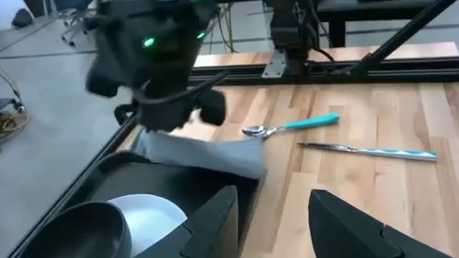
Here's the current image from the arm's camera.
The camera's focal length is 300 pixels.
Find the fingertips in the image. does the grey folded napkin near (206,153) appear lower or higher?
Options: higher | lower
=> higher
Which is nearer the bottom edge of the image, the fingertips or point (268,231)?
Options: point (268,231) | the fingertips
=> point (268,231)
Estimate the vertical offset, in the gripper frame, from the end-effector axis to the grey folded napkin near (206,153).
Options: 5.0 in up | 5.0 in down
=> 5.0 in down
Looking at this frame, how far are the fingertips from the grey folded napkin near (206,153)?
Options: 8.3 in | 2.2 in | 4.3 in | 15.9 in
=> 15.9 in
